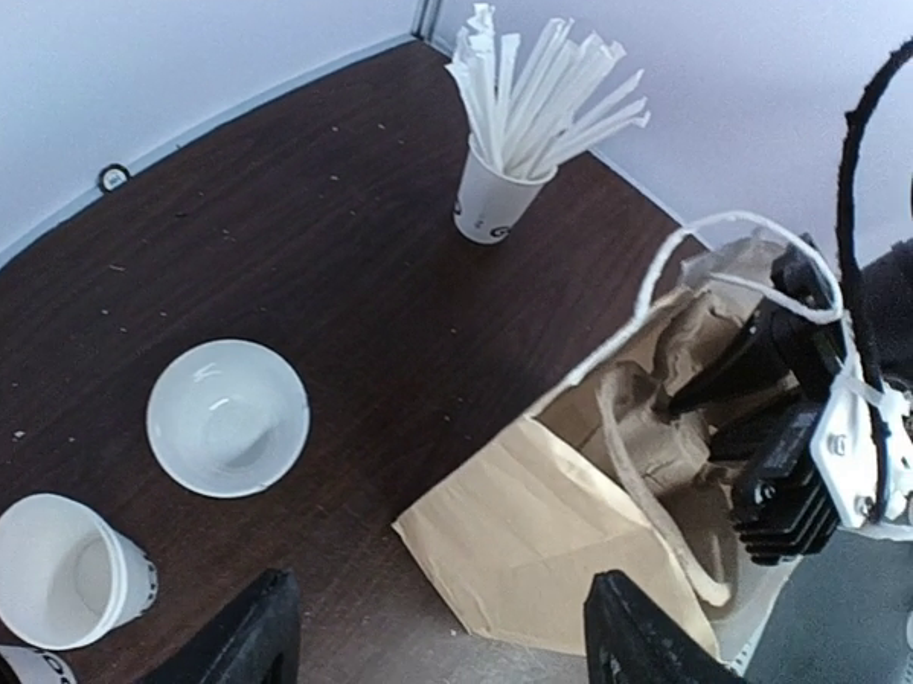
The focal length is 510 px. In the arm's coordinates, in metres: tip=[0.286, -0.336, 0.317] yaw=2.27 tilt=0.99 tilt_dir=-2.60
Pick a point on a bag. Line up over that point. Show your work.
Bag: at (578, 518)
Going straight down, the gripper lands at: (353, 608)
Gap right in the image ≈ 0.064 m
Gap up in the image ≈ 0.030 m
Image right, in the arm's axes = (cos(yaw), sin(yaw)) = (cos(2.27), sin(2.27)) = (-0.644, 0.765)
Image up, in the arm's axes = (-sin(yaw), cos(yaw)) = (-0.765, -0.644)
Move = gap right × image right + gap up × image up = 0.064 × (-0.644, 0.765) + 0.030 × (-0.765, -0.644) = (-0.064, 0.030) m
Goal = tip + move = (0.286, -0.336) + (-0.064, 0.030) = (0.222, -0.306) m
Length of the move = √((-0.064)² + 0.030²) = 0.071 m
Lined up before the move (within 0.02 m)? 0.071 ≥ 0.02, so no
